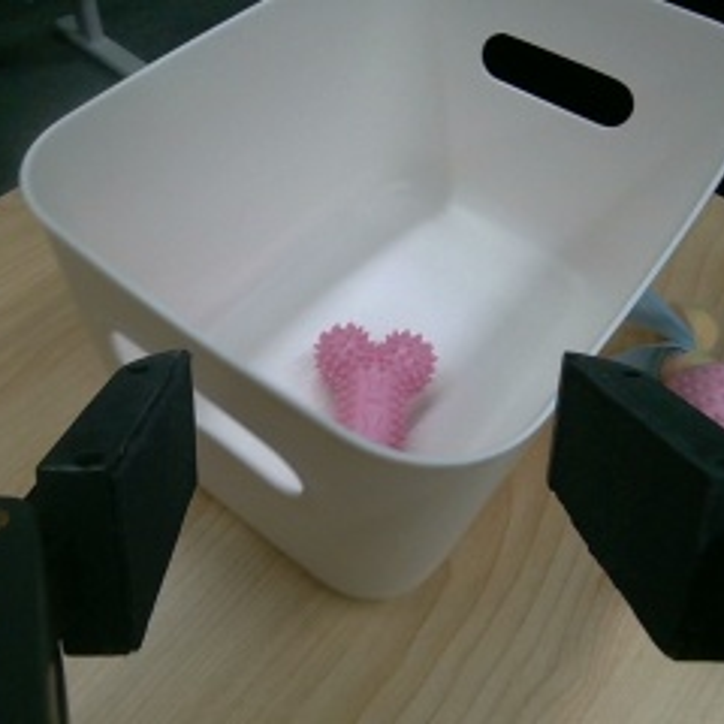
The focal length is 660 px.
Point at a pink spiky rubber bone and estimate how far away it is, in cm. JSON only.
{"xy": [375, 372], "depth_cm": 29.8}
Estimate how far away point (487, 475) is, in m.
0.163
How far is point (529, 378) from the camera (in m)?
0.339
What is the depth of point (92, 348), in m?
0.343
